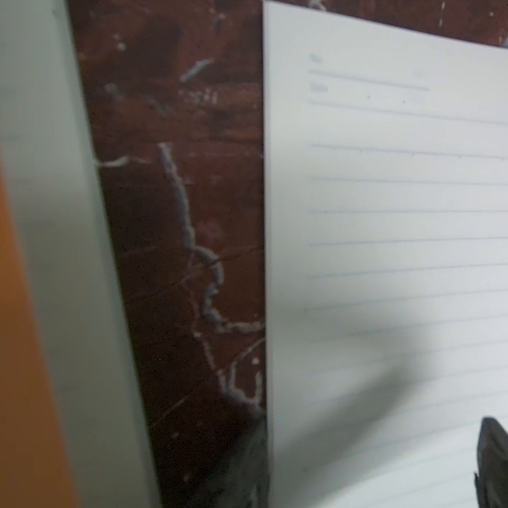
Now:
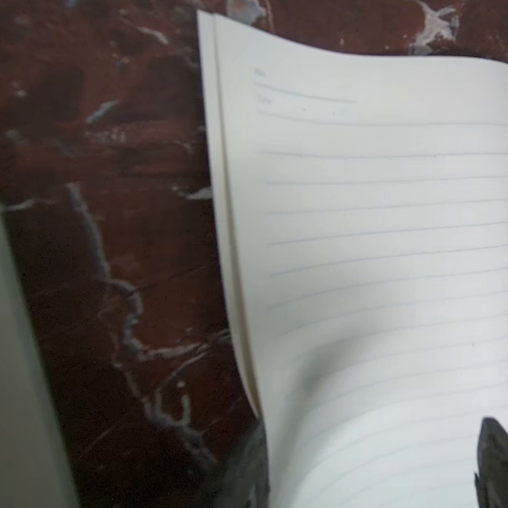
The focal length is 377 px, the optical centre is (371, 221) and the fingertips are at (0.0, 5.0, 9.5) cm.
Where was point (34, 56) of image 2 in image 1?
[136, 8]
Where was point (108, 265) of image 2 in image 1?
[194, 231]
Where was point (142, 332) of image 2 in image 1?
[221, 303]
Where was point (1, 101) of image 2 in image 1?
[103, 53]
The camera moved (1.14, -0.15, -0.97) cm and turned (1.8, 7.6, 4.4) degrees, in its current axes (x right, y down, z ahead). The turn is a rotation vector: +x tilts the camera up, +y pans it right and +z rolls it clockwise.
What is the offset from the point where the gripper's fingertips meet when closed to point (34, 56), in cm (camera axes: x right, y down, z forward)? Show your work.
In image 1: (136, 8)
Lens distortion: small
Corrected for the turn = (136, 8) rotated by (-1.8, -7.6, -4.4) degrees = (48, 25)
Parallax in y = 25 - 56 = -31 px
Pixels from centre = 25 - 221 = -196 px
Depth = (focal length * move down - pixels from centre * move ahead) / parallax = (377 * (-0.15) - (-196) * (-0.97)) / (-31) = (-56.55 - 190.12) / (-31) = -246.67 / (-31) = 8.0 cm
Right of the camera ~ -7.2 cm
Down from the camera ~ -3.3 cm
Offset = (right, down, depth) - fingertips = (-7.2, -3.3, 8.0) - (0.0, 5.0, 9.5) = (-7.2, -8.3, -1.5) cm
Would closing now pinch that exact spot? no
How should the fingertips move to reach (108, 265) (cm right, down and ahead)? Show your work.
In image 1: (194, 231)
Lens distortion: small
Corrected for the turn = (194, 231) rotated by (-1.8, -7.6, -4.4) degrees = (130, 261)
Parallax in x = 130 - 108 = 22 px
Pixels from centre = 130 - 371 = -241 px
Depth = (focal length * move right - pixels from centre * move ahead) / parallax = (377 * 1.14 - (-241) * (-0.97)) / 22 = (429.78 - 233.77) / 22 = 196.01 / 22 = 8.9 cm
Right of the camera = (x - centre x) * depth / focal length = (108 - 371) * 8.9 / 377 = -6.2 cm
Down from the camera = (y - centre y) * depth / focal length = (265 - 221) * 8.9 / 377 = 1.0 cm
Offset = (right, down, depth) - fingertips = (-6.2, 1.0, 8.9) - (0.0, 5.0, 9.5) = (-6.2, -4.0, -0.6) cm
Would closing now pinch that exact spot? no
